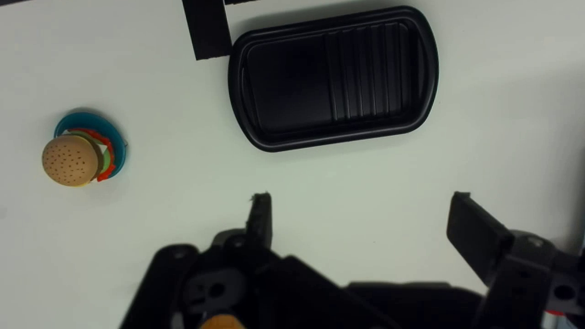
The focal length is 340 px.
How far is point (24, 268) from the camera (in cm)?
54.3
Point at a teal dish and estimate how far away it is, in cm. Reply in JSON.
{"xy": [84, 119], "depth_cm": 45.2}
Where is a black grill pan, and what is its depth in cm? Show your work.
Pixel: (334, 82)
Edge pixels: (229, 97), (438, 64)
Size in pixels = √((438 − 229)² + (97 − 64)²) = 212 px
True size ≈ 26.1 cm
Distance from the camera = focal length × true size / size in pixels = 340 × 26.1 / 212 = 41.9 cm
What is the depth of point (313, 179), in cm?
48.7
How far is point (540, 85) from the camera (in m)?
0.438
